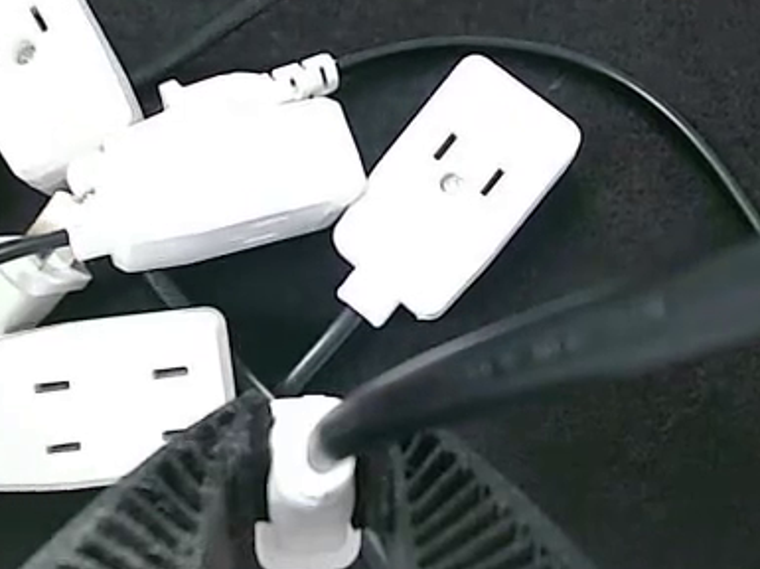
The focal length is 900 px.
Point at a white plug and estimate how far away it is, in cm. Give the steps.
Location: (486, 149)
Edges: (355, 311), (531, 92)
Size in pixels = sqrt((531 - 355)^2 + (311 - 92)^2) = 281 px
Actual size: about 5.6 cm
Distance = focal length * actual size / size in pixels = 900 * 5.6 / 281 = 17.9 cm
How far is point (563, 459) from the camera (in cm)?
18.5
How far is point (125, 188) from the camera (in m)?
0.171
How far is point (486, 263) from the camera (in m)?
0.179
